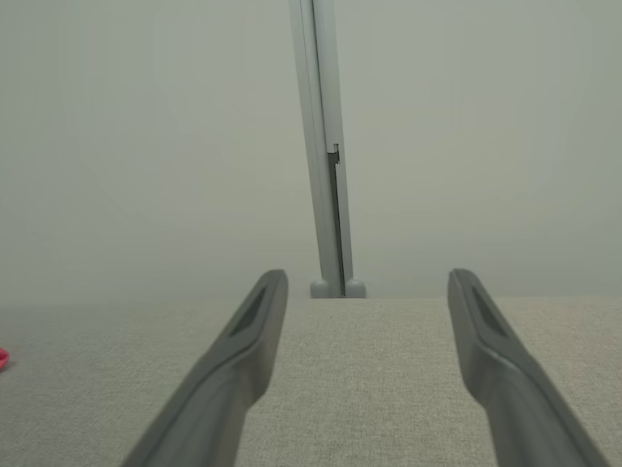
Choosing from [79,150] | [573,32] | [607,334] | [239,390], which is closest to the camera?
[239,390]

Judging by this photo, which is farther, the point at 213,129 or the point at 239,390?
the point at 213,129

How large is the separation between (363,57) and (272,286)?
61.9 cm

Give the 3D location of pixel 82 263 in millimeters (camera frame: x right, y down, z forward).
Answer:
(-476, 64, 894)

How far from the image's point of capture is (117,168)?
799 millimetres

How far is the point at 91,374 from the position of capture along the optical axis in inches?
13.99

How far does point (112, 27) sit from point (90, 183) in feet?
0.94

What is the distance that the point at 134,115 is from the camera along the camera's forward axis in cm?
75.4

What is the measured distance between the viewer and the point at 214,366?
7.8 centimetres

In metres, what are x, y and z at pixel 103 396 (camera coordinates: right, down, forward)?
(-0.158, 0.126, 0.322)

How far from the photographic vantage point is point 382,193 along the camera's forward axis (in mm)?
705

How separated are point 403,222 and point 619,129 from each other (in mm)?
379

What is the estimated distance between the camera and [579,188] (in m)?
0.62

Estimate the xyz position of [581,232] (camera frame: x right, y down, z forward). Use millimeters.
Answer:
(475, -2, 647)

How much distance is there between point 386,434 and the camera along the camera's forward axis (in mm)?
249

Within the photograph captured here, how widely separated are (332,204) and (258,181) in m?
0.14

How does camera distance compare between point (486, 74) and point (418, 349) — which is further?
point (486, 74)

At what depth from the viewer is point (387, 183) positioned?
2.290ft

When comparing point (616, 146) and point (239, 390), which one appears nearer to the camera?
point (239, 390)

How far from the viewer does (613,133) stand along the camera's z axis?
58.4 cm

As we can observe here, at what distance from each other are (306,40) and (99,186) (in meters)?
0.48

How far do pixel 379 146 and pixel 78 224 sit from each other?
0.62m

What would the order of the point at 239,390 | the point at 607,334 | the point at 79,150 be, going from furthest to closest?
the point at 79,150 → the point at 607,334 → the point at 239,390
